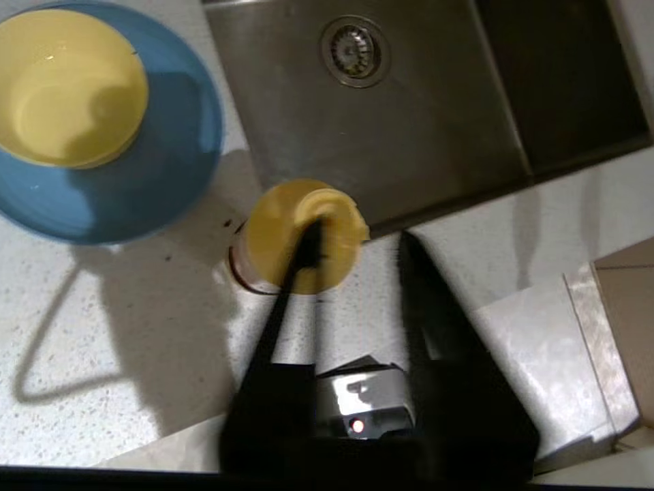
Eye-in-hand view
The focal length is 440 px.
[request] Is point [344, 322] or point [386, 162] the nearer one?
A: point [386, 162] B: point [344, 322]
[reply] B: point [344, 322]
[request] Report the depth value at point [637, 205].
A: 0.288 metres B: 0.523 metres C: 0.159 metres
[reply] B: 0.523 metres
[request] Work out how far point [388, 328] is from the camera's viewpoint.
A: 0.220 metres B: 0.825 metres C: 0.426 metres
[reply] C: 0.426 metres
